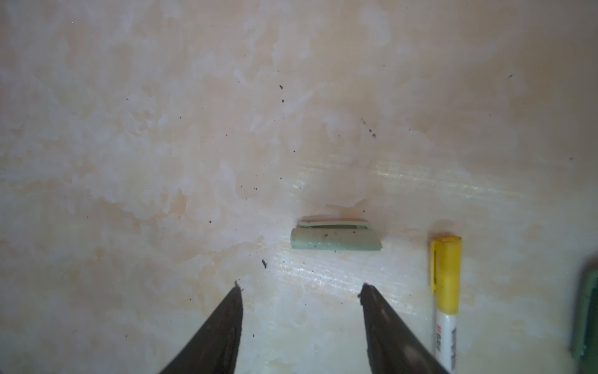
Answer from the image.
**Question:** Tell me the sideways offset of the yellow pen relative to the end effector.
**Answer:** 3.2 inches right

**Question:** In the direction the gripper is pointing, how far off is the yellow pen?
**Answer:** 1.0 inches

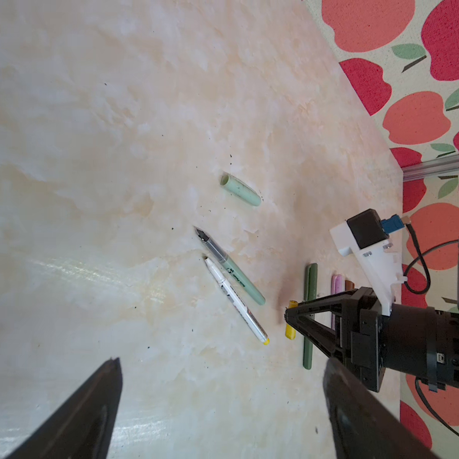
**Question:** Tell me the sideways offset of the pale green pen seen at 210,244 relative to the end effector.
**Answer:** 0.3 inches left

**Question:** In the direction the gripper is pointing, how far off is the pale green pen seen at 210,244?
**Answer:** 6.3 inches

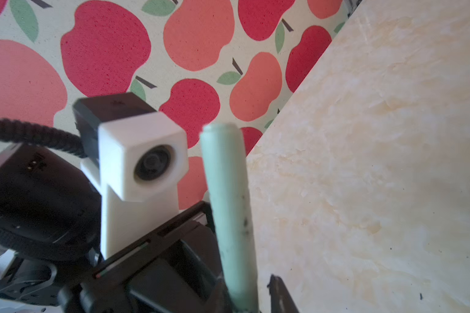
**Question:** Tell me the sideways offset of the pale green pen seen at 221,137 relative to the end effector.
**Answer:** 0.2 inches left

